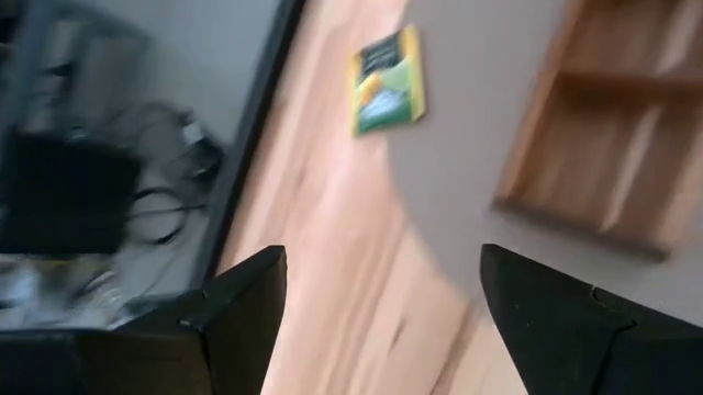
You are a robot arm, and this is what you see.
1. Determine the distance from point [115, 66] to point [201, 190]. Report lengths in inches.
72.0
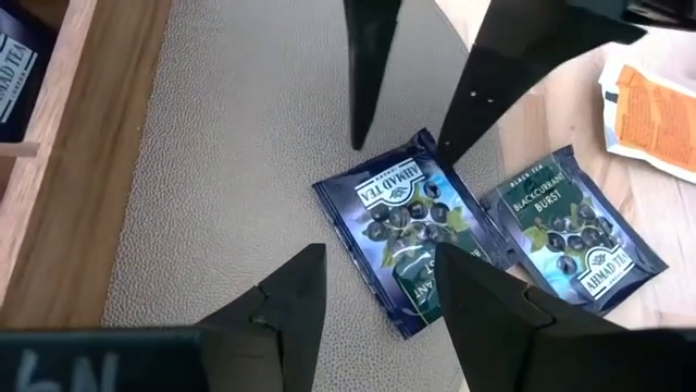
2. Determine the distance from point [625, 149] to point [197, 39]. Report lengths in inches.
9.3
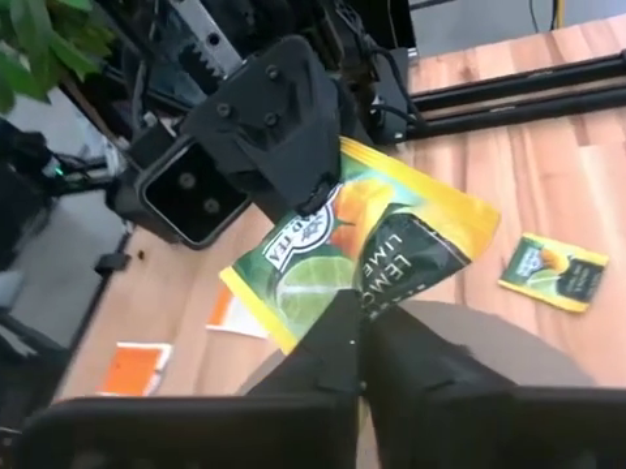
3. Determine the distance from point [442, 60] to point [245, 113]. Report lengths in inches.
21.8
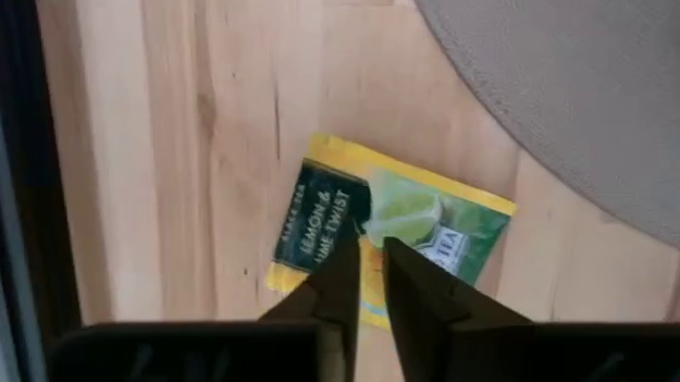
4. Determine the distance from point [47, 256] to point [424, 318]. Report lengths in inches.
6.2
